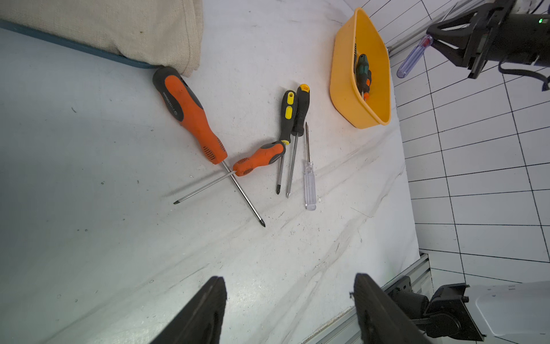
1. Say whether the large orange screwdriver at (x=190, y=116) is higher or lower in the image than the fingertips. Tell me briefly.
In the image, the large orange screwdriver at (x=190, y=116) appears higher than the fingertips.
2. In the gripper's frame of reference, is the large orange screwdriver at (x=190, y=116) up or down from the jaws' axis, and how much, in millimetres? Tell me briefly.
The gripper should go 47 millimetres up.
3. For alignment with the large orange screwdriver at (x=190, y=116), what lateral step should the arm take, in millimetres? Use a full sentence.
The horizontal offset in the image from the tool tip to the large orange screwdriver at (x=190, y=116) is 93 millimetres to the left.
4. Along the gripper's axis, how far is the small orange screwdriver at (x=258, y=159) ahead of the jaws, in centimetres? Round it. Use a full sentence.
The fingertips would draw level with the small orange screwdriver at (x=258, y=159) after a forward move of 17 centimetres.
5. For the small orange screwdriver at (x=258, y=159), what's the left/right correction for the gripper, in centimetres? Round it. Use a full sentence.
I need to move sideways to line up with the small orange screwdriver at (x=258, y=159), and the move is 3 centimetres to the left.
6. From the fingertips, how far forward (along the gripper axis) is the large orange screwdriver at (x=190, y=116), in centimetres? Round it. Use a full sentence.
Ignoring sideways offset, the large orange screwdriver at (x=190, y=116) is ahead of the fingertips along the tool axis by 14 centimetres.
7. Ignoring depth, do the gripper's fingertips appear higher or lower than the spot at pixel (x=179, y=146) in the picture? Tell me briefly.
In the picture, the gripper's fingertips appear lower than the spot at pixel (x=179, y=146).
